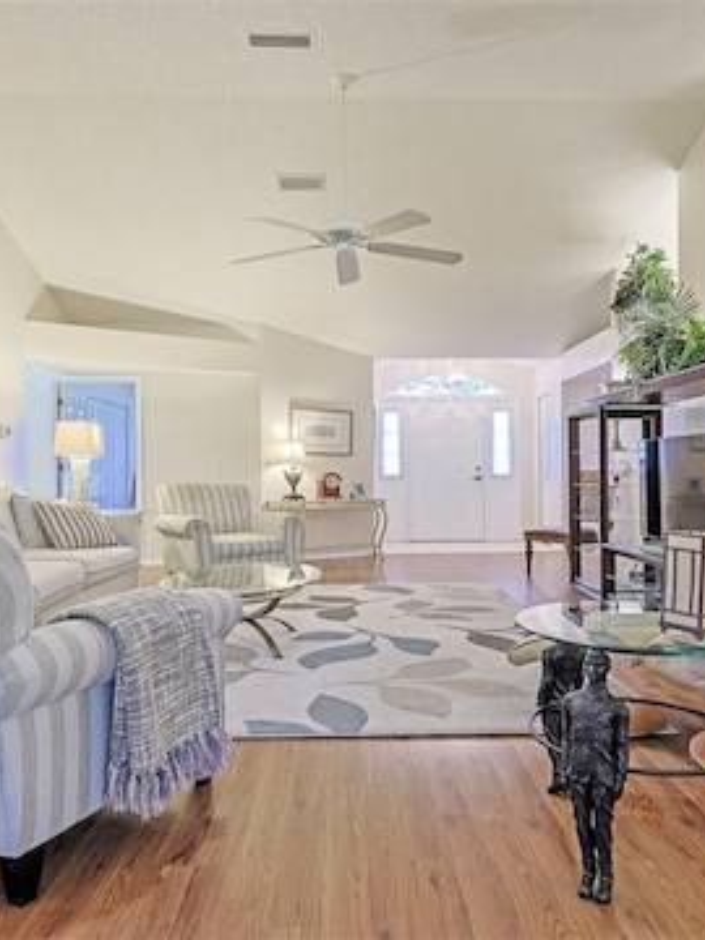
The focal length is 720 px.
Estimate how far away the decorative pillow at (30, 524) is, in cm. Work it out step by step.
Edges: (21, 493), (33, 549)
True span: about 37.4 cm
Span in the image = sqrt((33 - 21)^2 + (549 - 493)^2) = 57 px
Depth = focal length * true span / span in the image = 720 * 37.4 / 57 = 472.4 cm
